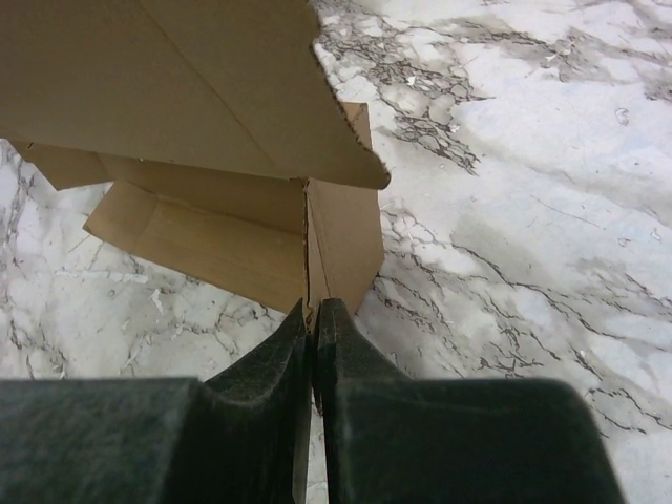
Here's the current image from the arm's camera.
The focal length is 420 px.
Checking alignment with the box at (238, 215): does the arm go left or right?
Answer:
Left.
What is the projected distance from the fingertips to the box along the approach direction, in millimetres?
Answer:
98 millimeters.
